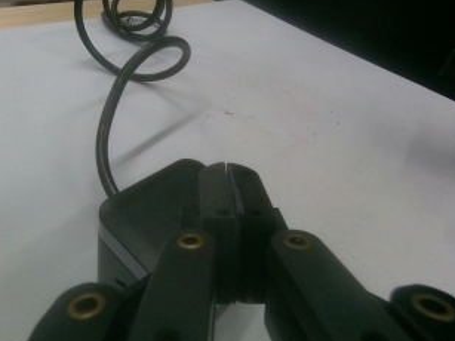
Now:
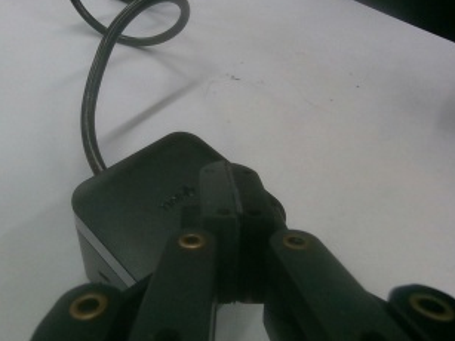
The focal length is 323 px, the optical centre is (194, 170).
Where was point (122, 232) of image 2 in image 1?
[143, 241]
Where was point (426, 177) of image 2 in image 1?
[398, 204]
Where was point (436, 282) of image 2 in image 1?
hidden
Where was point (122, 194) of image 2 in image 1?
[141, 211]
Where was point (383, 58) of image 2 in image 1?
[359, 98]
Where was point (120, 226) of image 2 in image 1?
[141, 237]
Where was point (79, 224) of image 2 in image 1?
[104, 235]
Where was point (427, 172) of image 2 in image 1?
[399, 200]
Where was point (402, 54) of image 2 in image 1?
[376, 94]
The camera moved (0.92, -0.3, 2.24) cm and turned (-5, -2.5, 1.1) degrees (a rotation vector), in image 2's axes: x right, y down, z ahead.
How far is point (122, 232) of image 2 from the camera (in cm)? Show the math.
Same point in image 1: (143, 241)
Lens distortion: small
Corrected for the turn = (143, 241) rotated by (5, 2.5, -1.1) degrees = (159, 212)
Disparity in x = 159 − 122 = 37 px
Pixels from centre = 159 − 194 = -35 px
Depth = (focal length × move right − pixels from centre × move ahead) / disparity = (323 × 0.92 − (-35) × 2.24) / 37 = (297.16 − (-78.4)) / 37 = 375.56 / 37 = 10.2 cm
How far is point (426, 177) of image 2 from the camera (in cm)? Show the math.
Same point in image 1: (398, 204)
Lens distortion: small
Corrected for the turn = (398, 204) rotated by (5, 2.5, -1.1) degrees = (418, 172)
Disparity in x = 418 − 426 = -8 px, too small to triangulate
Depth ≈ 23.9 cm
